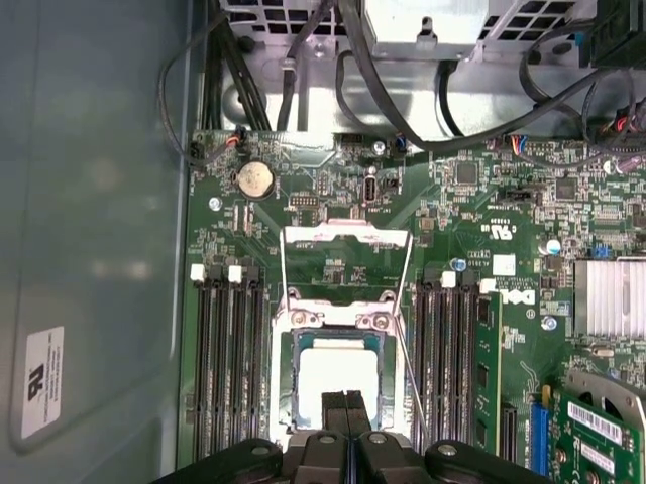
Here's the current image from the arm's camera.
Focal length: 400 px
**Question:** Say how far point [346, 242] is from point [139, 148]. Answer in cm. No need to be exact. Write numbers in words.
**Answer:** Twelve centimetres

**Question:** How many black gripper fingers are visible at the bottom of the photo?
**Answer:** There are two black gripper fingers.

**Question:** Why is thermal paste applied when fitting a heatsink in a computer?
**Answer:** It fills tiny air gaps so that heat passes more easily into the heatsink.

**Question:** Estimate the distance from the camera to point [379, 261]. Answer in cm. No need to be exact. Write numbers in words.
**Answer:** Twenty-three centimetres

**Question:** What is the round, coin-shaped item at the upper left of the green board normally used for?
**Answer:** It keeps the computer's clock and basic settings powered when the machine is off.

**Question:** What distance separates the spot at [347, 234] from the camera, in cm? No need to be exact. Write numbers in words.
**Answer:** Twenty-three centimetres

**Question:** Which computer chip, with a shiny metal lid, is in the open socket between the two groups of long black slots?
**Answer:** Processor

